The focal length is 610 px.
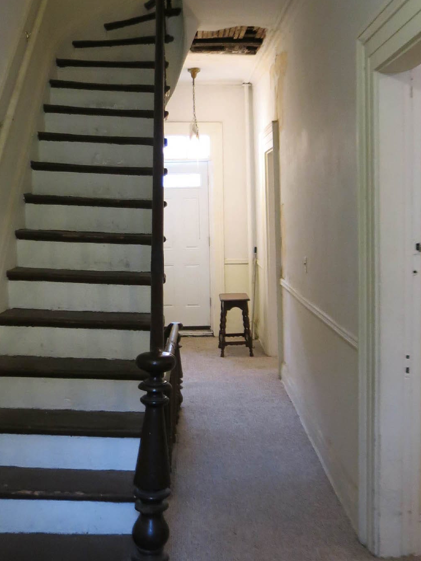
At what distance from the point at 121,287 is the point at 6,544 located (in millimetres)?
1253

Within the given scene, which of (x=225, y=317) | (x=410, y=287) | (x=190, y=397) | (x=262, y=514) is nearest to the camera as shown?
(x=410, y=287)

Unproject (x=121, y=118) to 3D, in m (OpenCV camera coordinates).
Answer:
(-0.58, -1.05, 3.89)

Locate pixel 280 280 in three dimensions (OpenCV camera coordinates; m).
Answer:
(0.54, 0.00, 4.81)

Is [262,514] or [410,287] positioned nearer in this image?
[410,287]

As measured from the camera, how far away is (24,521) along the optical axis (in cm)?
223

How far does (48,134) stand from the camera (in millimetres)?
3537

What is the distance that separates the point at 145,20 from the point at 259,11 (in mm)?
931

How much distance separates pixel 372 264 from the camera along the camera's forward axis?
2.30 meters

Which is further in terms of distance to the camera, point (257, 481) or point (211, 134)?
point (211, 134)

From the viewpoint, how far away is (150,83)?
4100 millimetres

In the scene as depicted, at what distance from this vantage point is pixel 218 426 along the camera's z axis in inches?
152

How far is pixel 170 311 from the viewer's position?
685cm

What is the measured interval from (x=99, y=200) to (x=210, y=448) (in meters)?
1.55

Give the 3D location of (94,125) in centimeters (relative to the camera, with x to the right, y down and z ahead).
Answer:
(-74, -99, 382)

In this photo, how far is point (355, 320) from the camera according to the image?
255cm

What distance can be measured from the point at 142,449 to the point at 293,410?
2328 millimetres

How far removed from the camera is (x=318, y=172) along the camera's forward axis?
3.24 meters

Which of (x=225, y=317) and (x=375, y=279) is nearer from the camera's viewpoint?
(x=375, y=279)

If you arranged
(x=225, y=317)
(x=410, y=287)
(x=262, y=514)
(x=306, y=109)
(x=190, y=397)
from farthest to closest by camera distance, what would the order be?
(x=225, y=317) > (x=190, y=397) > (x=306, y=109) > (x=262, y=514) > (x=410, y=287)

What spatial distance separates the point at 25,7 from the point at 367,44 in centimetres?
202

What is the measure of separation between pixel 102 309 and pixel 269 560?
4.41 ft

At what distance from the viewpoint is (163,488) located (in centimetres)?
203
